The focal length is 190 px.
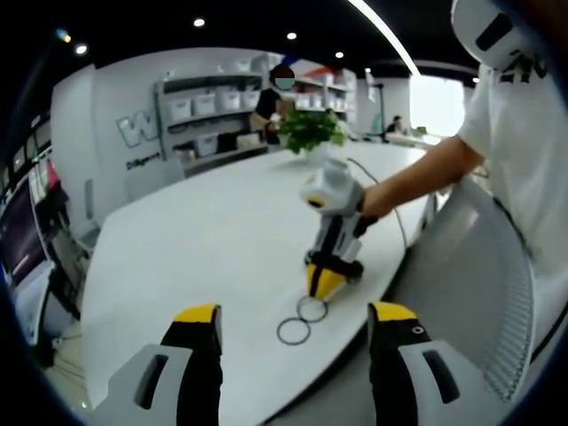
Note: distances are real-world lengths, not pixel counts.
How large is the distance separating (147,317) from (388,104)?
5850 millimetres

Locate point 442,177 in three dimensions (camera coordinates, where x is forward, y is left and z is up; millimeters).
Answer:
(238, -256, 69)

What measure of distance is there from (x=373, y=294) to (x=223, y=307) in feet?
0.79

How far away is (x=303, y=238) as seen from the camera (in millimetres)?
415

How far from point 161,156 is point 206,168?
0.70 m

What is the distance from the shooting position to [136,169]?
6.007ft

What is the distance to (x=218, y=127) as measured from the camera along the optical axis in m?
2.48

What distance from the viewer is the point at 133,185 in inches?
35.45

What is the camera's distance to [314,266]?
0.28m

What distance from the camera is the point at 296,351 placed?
0.20 metres

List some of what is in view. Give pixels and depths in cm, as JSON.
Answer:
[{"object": "potted plant", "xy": [310, 132], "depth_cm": 86.2}]

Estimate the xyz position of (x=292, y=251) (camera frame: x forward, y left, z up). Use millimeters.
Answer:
(378, -3, -67)

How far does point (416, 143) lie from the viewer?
263.6cm

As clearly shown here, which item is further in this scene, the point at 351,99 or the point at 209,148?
the point at 351,99

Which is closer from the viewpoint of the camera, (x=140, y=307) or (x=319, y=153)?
(x=140, y=307)

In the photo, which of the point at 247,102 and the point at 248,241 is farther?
the point at 247,102

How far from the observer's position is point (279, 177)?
2.729ft

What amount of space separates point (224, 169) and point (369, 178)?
2.906ft
